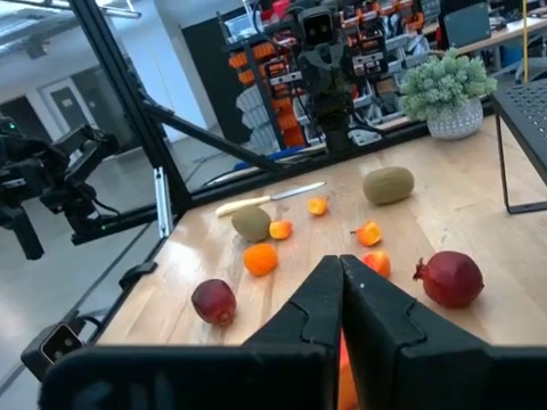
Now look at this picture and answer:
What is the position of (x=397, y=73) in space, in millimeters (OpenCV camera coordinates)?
(740, -786, 2143)

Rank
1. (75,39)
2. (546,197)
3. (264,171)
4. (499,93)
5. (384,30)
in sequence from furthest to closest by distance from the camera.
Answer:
(75,39)
(384,30)
(264,171)
(546,197)
(499,93)

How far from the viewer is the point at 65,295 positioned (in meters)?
2.856

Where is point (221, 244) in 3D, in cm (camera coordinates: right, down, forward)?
(-8.1, 6.3, 59.6)

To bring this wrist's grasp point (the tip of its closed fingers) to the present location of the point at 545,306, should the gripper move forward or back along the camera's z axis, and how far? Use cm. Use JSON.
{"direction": "forward", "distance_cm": 16.2}

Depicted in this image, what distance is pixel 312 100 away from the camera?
0.693m

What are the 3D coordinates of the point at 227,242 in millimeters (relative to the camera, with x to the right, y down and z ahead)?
(-72, 59, 593)

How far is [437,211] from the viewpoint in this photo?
45.0 centimetres

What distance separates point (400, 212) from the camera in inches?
18.91

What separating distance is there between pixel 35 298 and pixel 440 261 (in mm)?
3423

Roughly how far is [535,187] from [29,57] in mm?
5625

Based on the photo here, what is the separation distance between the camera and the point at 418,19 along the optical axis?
2.108m

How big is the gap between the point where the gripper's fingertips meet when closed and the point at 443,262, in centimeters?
22.9

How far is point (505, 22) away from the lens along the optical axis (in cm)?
210.4

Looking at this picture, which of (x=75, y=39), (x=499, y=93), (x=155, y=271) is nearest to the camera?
(x=499, y=93)

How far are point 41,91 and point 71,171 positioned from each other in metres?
4.916

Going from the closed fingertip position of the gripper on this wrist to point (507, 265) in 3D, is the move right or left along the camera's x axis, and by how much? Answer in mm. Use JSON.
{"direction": "right", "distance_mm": 198}

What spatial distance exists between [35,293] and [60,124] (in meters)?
2.690

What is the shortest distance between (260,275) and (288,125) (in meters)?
2.480

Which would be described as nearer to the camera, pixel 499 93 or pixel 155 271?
pixel 499 93

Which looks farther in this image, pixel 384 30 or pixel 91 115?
pixel 91 115

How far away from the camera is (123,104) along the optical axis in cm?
72.3

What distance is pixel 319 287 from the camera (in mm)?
81

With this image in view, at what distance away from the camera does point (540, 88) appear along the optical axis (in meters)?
0.310

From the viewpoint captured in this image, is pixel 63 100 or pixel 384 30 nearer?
pixel 384 30

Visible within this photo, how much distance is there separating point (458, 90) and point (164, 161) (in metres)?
0.565

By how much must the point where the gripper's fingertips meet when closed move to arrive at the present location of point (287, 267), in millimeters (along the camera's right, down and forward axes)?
(0, 59, 353)
